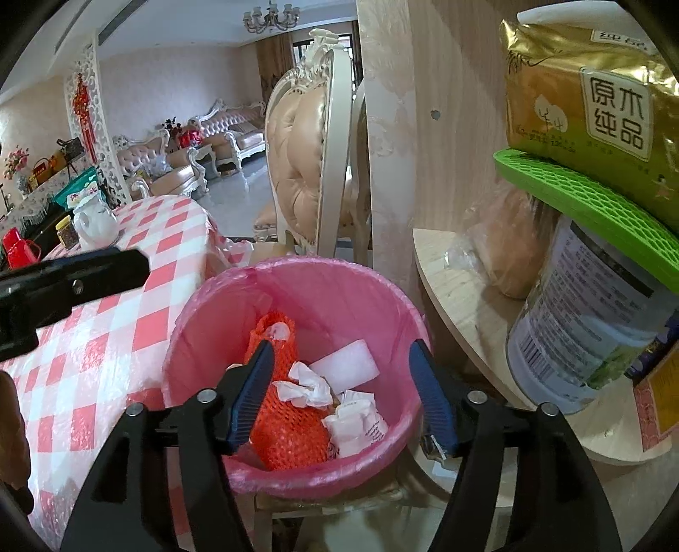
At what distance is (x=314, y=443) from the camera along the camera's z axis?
0.732 feet

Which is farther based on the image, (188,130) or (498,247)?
(188,130)

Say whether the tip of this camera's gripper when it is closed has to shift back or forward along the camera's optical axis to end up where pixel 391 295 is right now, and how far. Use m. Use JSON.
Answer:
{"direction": "forward", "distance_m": 0.116}

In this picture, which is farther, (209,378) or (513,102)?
(209,378)

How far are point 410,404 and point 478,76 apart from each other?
28.6cm

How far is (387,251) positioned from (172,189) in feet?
9.476

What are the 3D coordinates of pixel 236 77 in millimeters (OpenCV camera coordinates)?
(-2134, -4090, 3764)

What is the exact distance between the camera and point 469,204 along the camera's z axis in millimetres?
257

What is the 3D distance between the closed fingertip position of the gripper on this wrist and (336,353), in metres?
0.203

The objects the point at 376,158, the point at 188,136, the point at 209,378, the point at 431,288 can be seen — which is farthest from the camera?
the point at 188,136

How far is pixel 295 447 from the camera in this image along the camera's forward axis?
8.11 inches

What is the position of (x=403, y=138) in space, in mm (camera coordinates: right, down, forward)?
(68, -157, 256)

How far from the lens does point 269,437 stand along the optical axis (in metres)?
0.208

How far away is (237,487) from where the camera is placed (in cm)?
11.6

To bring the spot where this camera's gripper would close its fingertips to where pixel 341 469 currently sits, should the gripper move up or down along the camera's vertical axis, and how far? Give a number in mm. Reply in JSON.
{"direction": "down", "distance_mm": 75}

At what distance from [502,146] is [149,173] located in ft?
10.649

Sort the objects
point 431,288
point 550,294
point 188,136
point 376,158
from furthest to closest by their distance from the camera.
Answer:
point 188,136 > point 376,158 > point 431,288 > point 550,294

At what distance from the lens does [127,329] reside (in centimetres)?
24.6

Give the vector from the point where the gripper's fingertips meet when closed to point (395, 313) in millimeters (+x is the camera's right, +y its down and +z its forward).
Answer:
(50, -4, 117)

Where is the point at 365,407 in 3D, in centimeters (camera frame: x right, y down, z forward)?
(2.3, 12.4, 23.2)

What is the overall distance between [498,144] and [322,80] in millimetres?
395

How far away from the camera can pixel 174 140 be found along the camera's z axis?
281.3 centimetres

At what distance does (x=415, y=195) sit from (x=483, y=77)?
155 millimetres

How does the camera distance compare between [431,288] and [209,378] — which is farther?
[209,378]

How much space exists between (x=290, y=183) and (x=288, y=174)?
0.065 ft

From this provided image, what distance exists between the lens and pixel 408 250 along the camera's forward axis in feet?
1.155

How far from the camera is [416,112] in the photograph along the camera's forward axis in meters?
0.214
